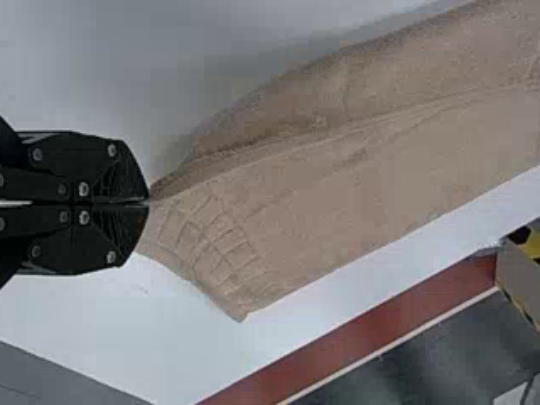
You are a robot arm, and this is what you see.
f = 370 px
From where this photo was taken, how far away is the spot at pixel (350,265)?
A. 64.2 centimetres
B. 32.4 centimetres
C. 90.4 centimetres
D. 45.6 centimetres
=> D
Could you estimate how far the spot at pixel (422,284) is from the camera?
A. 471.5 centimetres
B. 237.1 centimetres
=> B
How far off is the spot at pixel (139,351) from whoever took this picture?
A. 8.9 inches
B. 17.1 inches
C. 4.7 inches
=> B
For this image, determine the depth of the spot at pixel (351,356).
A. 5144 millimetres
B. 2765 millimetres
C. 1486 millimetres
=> B
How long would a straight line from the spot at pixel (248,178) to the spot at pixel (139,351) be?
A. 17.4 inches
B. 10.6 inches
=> B
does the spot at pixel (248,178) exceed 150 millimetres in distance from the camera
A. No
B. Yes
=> B
